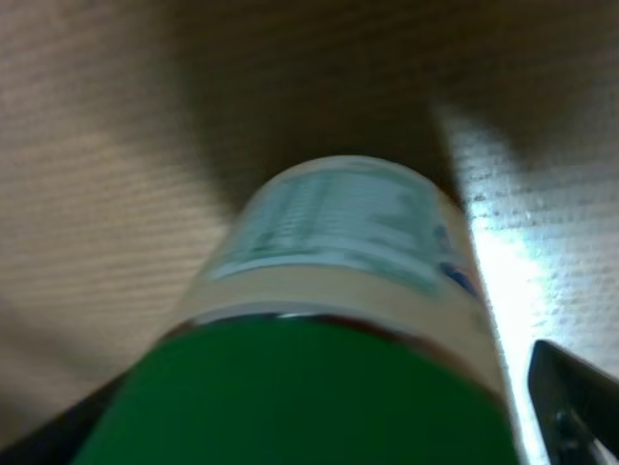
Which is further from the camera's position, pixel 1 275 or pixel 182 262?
pixel 1 275

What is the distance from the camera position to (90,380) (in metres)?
0.18

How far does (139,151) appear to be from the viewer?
0.12 meters

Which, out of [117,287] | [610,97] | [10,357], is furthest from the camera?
[10,357]

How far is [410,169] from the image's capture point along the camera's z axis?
0.10 meters

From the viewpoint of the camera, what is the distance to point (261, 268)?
0.209 ft

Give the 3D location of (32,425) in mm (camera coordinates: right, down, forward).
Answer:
(-135, 95, 214)

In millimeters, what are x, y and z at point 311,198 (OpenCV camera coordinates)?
(1, -7, 81)

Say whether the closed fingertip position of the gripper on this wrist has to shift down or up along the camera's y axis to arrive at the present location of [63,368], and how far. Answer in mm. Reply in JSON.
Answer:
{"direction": "down", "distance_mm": 23}

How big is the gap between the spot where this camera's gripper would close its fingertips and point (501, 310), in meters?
0.06

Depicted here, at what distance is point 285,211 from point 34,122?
0.09 m

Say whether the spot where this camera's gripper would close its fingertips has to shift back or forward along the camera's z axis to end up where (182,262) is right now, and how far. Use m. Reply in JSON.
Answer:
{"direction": "forward", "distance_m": 0.042}

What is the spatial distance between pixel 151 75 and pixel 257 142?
0.100 ft

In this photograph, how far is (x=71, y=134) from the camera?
0.12 metres

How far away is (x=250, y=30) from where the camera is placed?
0.314 feet

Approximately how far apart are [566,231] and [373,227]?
65 millimetres

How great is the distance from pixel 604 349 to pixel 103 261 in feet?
0.53

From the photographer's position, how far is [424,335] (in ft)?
0.18

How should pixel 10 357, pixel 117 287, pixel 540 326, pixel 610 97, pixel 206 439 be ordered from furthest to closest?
pixel 10 357, pixel 117 287, pixel 540 326, pixel 610 97, pixel 206 439

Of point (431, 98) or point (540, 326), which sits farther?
point (540, 326)

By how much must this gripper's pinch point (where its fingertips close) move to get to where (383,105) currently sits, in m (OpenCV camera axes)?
(0.011, -0.065, 0.003)

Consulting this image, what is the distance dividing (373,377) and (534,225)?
7.9 centimetres

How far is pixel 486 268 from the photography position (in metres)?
0.12

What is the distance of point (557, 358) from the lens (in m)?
0.08

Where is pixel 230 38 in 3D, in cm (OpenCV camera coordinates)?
(-1.8, -4.5, 9.8)

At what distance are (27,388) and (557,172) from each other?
227 millimetres

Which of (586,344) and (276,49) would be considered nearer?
(276,49)
